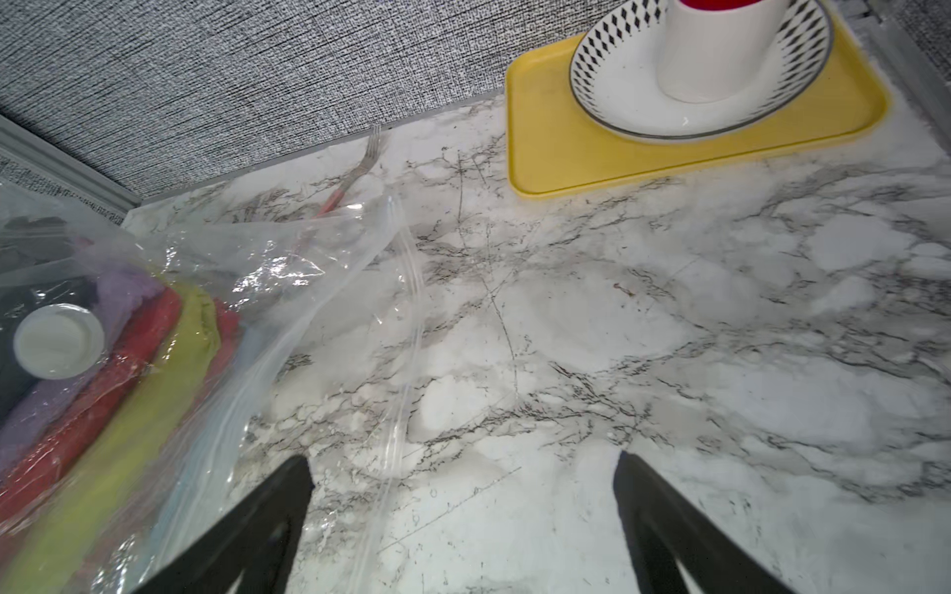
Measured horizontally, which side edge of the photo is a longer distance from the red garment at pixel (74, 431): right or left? right
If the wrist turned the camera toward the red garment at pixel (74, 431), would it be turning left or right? left
